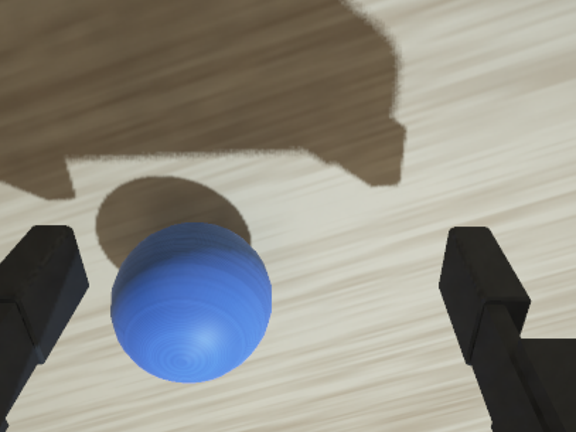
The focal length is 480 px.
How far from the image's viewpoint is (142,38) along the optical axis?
0.117 meters

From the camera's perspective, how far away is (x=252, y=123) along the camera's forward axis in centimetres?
13.0

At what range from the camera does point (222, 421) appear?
0.652 ft

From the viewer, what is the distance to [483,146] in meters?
0.135

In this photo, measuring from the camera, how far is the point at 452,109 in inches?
5.08

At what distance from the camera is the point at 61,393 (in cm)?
18.6

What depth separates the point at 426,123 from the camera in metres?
0.131

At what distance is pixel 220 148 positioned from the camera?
0.437ft

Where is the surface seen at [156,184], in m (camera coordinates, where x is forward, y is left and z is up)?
(0.139, 0.037, 0.009)

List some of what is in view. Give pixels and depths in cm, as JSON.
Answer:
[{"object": "ball", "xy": [191, 302], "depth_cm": 11.3}]
